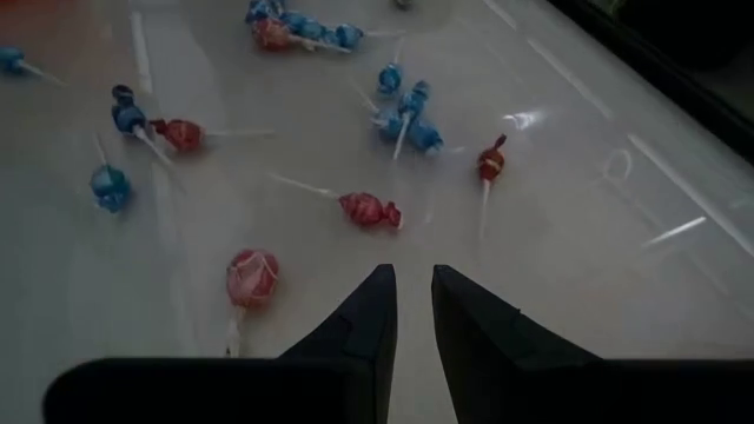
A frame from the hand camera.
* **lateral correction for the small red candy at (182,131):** left
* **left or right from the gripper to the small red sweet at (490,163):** right
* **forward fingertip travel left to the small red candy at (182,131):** 17.3 cm
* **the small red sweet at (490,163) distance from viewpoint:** 27.1 cm
